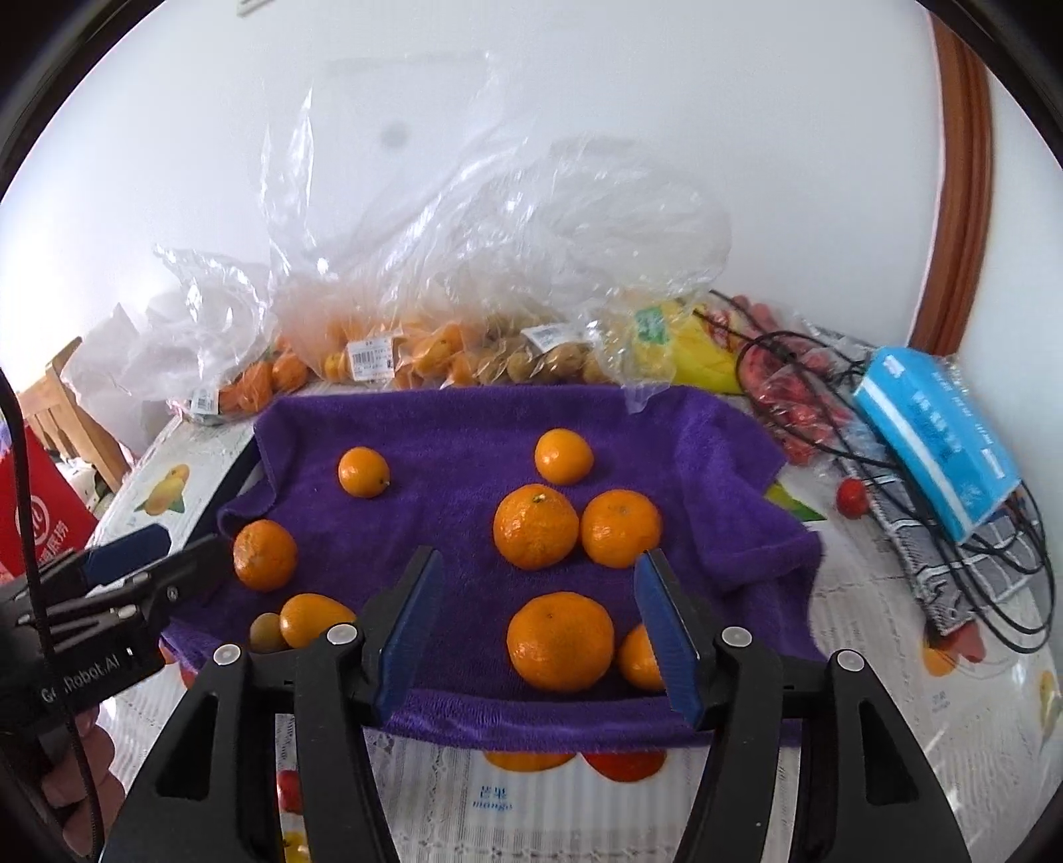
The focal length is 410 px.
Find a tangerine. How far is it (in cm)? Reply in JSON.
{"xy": [622, 520], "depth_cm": 19.4}
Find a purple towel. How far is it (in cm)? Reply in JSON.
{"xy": [456, 451], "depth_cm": 27.8}
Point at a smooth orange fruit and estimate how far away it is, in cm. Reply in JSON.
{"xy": [559, 639], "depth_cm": 14.5}
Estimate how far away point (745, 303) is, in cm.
35.9
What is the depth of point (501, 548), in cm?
19.9
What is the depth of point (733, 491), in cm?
19.8
